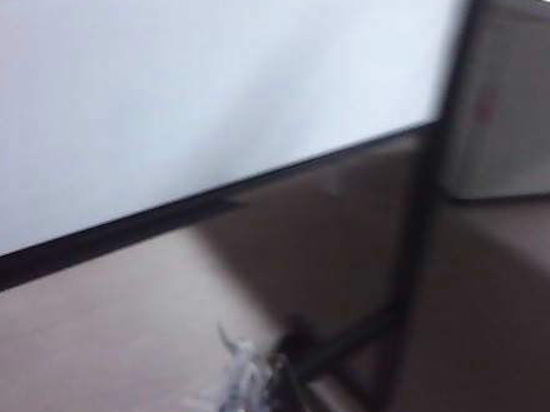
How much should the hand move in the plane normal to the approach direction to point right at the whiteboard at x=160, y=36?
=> Move the gripper 4.7 in left and 2.4 in down.
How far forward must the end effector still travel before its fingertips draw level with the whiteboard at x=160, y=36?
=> 14.7 in from the fingertips.
